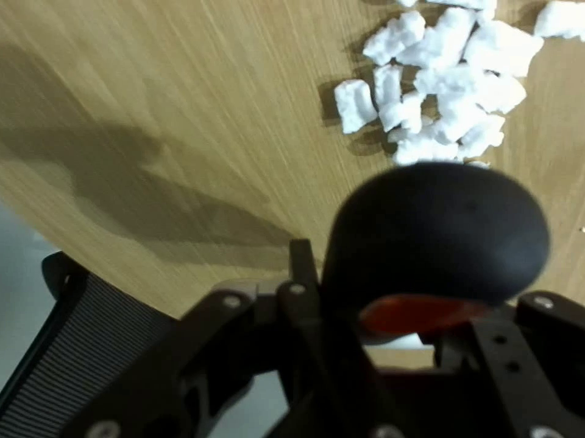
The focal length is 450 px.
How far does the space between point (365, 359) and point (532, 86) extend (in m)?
0.216

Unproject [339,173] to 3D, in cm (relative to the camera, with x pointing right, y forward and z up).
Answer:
(3.0, 29.7, 3.0)

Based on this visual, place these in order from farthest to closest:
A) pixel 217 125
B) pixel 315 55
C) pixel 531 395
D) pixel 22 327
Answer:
pixel 22 327, pixel 217 125, pixel 315 55, pixel 531 395

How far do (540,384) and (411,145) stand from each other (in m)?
0.195

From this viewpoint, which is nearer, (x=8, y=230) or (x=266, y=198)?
(x=266, y=198)

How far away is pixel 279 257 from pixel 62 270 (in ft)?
1.278

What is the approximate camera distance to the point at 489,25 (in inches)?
8.30

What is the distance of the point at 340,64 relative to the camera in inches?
9.19

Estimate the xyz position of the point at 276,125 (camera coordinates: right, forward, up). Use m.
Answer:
(-0.009, 0.266, 0.056)

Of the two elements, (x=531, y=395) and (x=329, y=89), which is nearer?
(x=531, y=395)

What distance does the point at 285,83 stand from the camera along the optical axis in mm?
243

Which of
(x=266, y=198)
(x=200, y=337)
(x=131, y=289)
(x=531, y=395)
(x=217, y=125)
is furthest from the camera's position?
(x=131, y=289)

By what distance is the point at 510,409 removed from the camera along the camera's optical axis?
7.6 cm

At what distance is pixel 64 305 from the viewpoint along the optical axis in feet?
1.989

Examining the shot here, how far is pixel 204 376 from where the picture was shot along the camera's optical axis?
0.097 meters

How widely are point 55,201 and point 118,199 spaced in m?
0.050

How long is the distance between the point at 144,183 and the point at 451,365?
253 mm

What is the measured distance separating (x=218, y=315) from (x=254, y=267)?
0.928ft

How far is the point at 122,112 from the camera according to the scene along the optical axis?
0.261m

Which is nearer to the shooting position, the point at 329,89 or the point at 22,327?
the point at 329,89

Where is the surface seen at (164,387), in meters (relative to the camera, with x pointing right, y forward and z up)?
(-0.025, 0.087, -0.033)

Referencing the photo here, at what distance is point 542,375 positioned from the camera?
89 millimetres

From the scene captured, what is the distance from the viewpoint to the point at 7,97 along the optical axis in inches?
10.00
